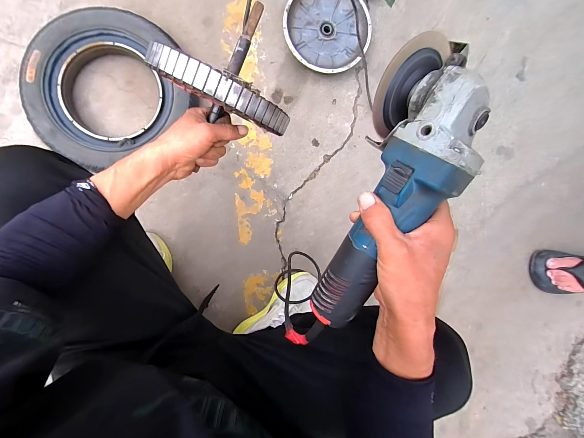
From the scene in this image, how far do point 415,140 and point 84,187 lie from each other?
349 mm

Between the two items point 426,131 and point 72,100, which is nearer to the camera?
point 426,131

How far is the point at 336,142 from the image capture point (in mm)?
695

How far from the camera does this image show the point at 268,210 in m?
0.686

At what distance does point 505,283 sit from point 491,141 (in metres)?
0.404

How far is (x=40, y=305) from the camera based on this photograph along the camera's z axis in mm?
250

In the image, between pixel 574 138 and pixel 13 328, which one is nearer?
pixel 13 328

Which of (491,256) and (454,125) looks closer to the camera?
(454,125)

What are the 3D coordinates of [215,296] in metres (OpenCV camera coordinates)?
(-0.195, 0.198, 0.676)

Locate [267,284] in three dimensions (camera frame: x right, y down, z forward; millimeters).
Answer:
(-65, 171, 692)

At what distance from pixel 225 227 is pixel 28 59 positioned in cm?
54.0

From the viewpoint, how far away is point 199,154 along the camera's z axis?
0.361 metres

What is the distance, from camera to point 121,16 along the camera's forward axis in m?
0.575

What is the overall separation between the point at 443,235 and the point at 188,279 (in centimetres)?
60.5

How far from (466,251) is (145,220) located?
2.817 feet

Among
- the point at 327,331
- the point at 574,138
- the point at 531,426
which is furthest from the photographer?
the point at 531,426

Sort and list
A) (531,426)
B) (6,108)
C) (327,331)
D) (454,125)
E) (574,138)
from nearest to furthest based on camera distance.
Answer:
(454,125)
(327,331)
(6,108)
(574,138)
(531,426)

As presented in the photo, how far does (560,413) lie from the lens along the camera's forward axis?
2.731ft

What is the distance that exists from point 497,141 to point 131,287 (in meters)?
0.906

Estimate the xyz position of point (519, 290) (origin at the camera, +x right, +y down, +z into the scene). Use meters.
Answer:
(0.658, 0.206, 0.762)

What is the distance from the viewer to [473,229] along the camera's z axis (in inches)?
28.91

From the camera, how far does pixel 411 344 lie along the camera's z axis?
9.34 inches

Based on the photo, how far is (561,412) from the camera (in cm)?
83.2
